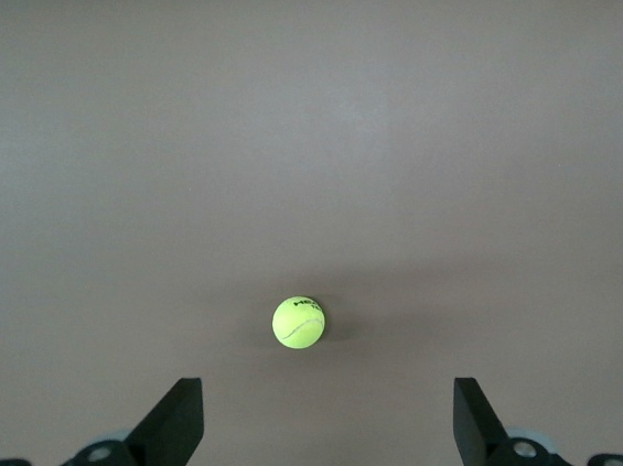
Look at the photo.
How far is the ball seen at (298, 322) from my fingertips in millimetres?
=> Approx. 395 mm
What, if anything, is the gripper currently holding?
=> Nothing; it is empty.
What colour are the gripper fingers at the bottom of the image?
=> Black.
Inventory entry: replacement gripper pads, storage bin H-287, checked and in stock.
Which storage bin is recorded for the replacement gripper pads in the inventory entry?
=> H-287
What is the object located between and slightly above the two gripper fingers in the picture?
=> It is a tennis ball.
